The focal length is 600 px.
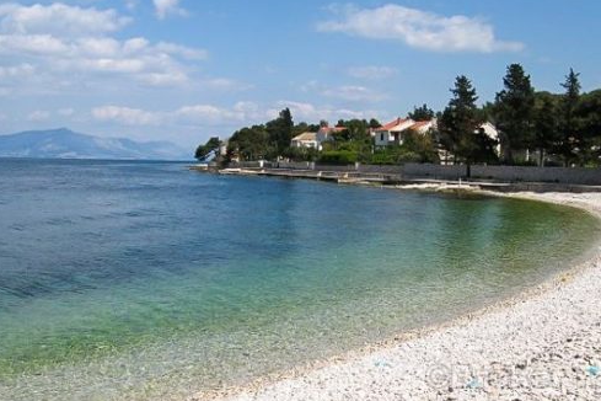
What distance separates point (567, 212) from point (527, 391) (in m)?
38.4

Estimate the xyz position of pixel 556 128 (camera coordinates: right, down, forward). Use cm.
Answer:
(2949, -829, 6748)

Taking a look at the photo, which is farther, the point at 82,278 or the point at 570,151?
the point at 570,151

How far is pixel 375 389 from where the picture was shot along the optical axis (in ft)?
32.0

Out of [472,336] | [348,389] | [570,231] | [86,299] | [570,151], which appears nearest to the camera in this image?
[348,389]

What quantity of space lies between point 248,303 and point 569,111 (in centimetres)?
6018

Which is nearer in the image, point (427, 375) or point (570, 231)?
point (427, 375)

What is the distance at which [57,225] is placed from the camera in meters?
38.6

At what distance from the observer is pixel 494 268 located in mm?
22223

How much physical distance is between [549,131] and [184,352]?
212 ft

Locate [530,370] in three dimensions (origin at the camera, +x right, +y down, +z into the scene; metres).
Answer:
(3.94, 2.92, 9.87)

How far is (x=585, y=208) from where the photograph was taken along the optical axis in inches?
1800

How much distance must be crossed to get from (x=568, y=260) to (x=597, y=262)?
1827 mm

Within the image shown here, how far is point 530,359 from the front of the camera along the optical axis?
1054cm

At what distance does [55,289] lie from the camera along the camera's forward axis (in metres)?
19.8

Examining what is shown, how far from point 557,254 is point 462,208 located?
2435 centimetres

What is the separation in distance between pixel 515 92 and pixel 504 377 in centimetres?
7071

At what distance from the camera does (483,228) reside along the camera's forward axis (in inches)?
1387

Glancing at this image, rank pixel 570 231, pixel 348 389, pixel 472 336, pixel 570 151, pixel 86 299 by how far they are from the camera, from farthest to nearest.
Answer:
1. pixel 570 151
2. pixel 570 231
3. pixel 86 299
4. pixel 472 336
5. pixel 348 389

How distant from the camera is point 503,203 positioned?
5268 centimetres

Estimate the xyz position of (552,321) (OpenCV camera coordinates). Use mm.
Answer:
(5894, 2830, 13489)

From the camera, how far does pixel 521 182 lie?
238 feet
